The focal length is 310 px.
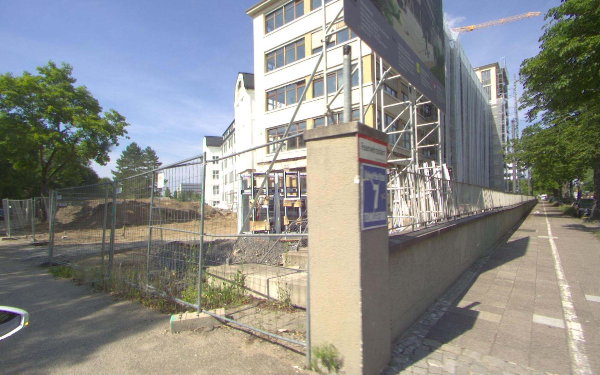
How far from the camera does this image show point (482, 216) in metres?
7.55

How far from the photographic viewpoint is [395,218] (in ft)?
10.6

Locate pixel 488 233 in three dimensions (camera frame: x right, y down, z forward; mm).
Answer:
(5064, 1041, 8247)

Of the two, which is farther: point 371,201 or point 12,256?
point 12,256

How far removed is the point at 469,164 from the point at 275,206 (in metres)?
43.9

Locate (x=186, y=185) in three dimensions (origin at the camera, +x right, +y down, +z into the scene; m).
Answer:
(-1.57, -0.10, 4.20)

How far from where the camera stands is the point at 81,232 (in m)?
17.7

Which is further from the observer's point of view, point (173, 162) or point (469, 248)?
point (469, 248)

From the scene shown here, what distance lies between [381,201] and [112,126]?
2711 centimetres

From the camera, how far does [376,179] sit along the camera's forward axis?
246cm

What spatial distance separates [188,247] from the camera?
10.3m

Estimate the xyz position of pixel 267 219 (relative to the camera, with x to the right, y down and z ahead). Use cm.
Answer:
(-110, 85, 1044)

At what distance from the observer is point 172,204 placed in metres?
32.8

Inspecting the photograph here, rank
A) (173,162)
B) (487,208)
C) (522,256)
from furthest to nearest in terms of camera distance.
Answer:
(487,208), (522,256), (173,162)

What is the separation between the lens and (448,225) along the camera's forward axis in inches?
198

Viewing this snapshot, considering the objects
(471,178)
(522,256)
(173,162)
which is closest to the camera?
(173,162)

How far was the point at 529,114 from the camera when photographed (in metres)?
21.9

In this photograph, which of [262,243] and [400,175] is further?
[262,243]

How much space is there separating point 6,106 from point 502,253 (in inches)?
1219

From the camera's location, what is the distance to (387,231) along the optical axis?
8.57ft

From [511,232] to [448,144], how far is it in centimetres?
2527

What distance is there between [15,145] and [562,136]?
35765mm

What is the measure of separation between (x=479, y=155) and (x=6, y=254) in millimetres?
61750
